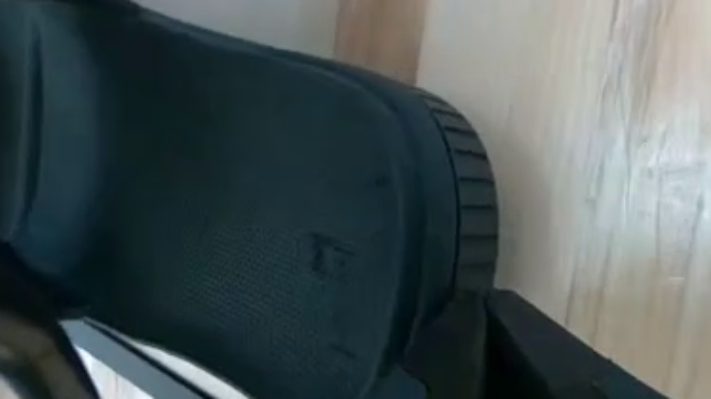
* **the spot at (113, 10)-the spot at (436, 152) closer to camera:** the spot at (436, 152)
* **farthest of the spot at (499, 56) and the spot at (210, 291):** the spot at (210, 291)
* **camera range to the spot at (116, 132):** 18 cm
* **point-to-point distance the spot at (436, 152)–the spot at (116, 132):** 10 cm
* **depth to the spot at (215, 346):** 16 cm
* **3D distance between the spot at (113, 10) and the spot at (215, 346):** 10 cm
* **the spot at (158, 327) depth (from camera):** 17 cm
